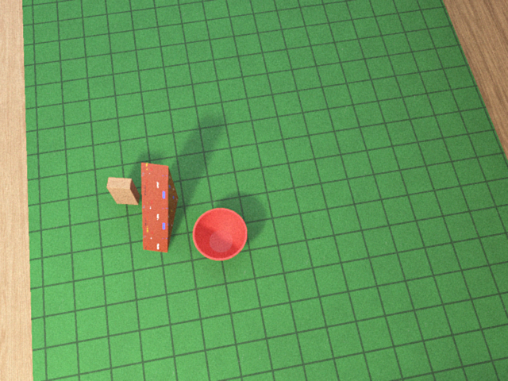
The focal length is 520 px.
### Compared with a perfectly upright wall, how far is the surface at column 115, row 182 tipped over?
89 degrees

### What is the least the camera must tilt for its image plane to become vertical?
68 degrees

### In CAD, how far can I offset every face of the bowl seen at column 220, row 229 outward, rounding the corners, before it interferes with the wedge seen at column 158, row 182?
50 millimetres

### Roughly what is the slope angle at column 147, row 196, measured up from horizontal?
53 degrees

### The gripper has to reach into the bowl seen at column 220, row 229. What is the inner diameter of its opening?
97 millimetres

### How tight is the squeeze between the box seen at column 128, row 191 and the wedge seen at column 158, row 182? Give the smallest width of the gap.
29 millimetres

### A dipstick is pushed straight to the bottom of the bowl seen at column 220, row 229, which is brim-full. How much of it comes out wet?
50 millimetres

